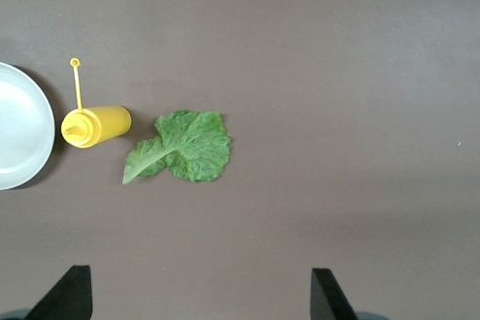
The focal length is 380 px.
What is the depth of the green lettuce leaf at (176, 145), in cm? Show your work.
Real size ≈ 14.4 cm
Edges: (135, 147), (229, 144)
Apparent size = √((229 - 135)² + (147 - 144)²) = 94 px
Distance from the camera = focal length × real size / apparent size = 380 × 14.4 / 94 = 58.2 cm
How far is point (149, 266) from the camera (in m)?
0.61
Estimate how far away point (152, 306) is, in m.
0.62
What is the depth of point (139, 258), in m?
0.61
